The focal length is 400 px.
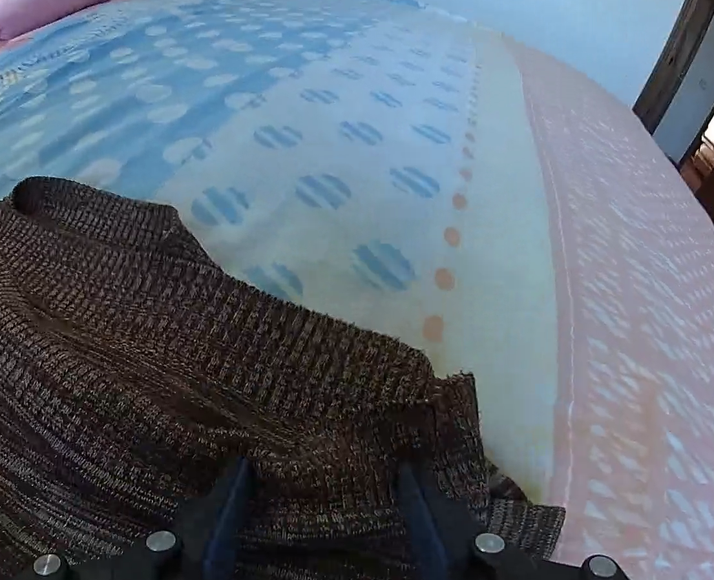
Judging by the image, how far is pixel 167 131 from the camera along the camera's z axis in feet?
0.74

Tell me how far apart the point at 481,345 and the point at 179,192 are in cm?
16.0

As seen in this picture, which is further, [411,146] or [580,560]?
[411,146]

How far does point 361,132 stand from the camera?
254 mm

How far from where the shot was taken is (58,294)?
4.94 inches

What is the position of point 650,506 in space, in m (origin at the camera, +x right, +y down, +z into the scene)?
(0.139, 0.088, 0.125)

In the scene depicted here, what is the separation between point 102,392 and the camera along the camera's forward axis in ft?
0.33

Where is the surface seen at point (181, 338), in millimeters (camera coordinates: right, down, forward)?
(-61, 15, 128)

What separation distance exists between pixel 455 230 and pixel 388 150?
3.08 inches

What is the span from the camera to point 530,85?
1.541 ft

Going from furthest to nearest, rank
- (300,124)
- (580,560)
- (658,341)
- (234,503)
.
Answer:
(300,124), (658,341), (580,560), (234,503)

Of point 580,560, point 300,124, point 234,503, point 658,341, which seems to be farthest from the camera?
point 300,124

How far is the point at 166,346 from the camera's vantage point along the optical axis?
0.410ft

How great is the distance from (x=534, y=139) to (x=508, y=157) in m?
0.08

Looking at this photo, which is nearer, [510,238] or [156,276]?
[156,276]

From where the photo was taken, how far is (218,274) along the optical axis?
147 mm

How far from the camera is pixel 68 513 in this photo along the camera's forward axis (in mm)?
85

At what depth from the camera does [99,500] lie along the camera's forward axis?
89 mm

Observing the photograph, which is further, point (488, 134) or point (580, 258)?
point (488, 134)

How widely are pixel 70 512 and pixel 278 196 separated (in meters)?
0.17

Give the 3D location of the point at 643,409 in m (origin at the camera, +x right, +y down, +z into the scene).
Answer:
(0.147, 0.051, 0.157)

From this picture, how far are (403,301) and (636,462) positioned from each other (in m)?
0.13

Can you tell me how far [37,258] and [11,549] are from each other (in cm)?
11.9
